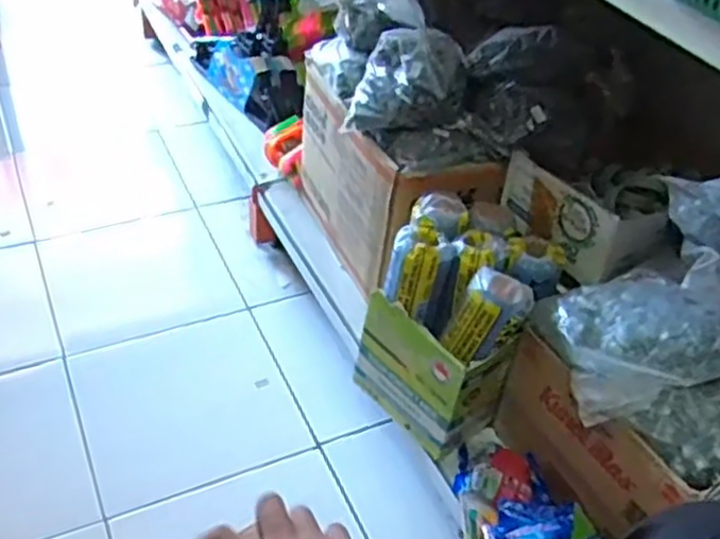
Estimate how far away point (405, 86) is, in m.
0.91
